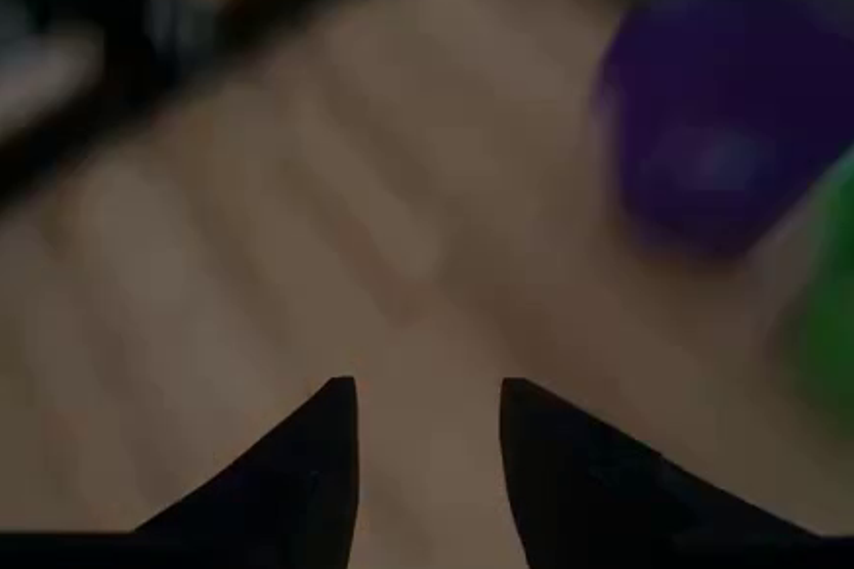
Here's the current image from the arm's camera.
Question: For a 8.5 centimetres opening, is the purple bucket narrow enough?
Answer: No

